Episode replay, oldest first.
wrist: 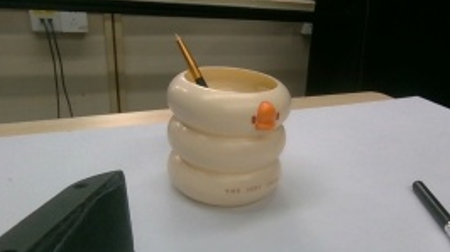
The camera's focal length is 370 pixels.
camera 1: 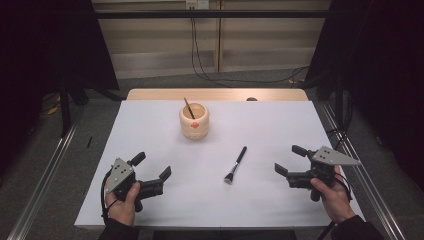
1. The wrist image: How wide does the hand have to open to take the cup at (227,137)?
~0.096 m
